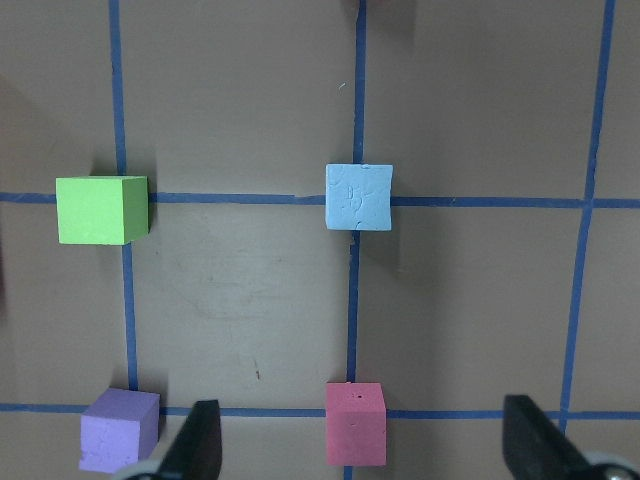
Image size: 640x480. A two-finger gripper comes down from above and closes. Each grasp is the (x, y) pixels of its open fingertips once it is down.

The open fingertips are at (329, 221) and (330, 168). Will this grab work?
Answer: No

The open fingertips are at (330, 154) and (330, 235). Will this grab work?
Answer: Yes

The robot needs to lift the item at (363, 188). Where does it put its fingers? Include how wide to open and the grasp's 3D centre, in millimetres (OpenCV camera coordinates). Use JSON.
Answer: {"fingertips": [[316, 195], [397, 195]], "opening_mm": 78, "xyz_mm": [33, -45, 449]}

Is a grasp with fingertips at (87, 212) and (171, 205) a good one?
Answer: No

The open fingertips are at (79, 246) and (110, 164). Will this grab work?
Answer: Yes

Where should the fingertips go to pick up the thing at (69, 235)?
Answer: [[75, 171], [138, 244]]

